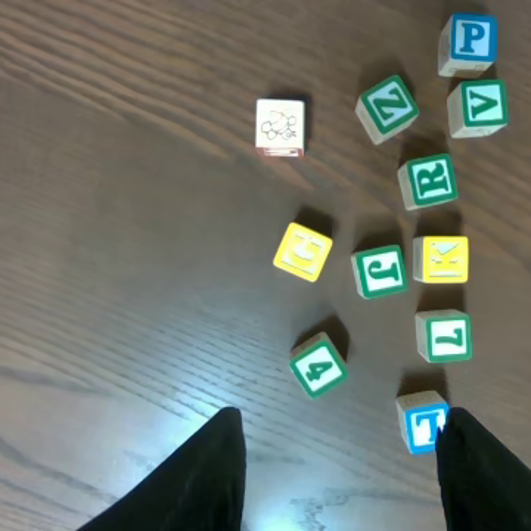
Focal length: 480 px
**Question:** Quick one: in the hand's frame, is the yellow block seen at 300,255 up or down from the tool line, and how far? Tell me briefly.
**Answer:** The gripper should go 0.057 m down.

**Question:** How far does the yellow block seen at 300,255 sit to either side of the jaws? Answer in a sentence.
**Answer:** Taken left-right from the claw, the yellow block seen at 300,255 is located 0.024 m left.

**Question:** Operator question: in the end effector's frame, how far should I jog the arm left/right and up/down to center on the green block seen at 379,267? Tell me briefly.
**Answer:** The gripper should go 0.027 m right and 0.065 m down.

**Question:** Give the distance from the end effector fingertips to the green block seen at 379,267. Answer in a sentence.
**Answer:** Measured from the fingertips, the green block seen at 379,267 is 0.219 m away.

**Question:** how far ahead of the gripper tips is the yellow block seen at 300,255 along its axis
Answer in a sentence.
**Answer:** The gripper's remaining advance to be level with the yellow block seen at 300,255 is 0.207 m.

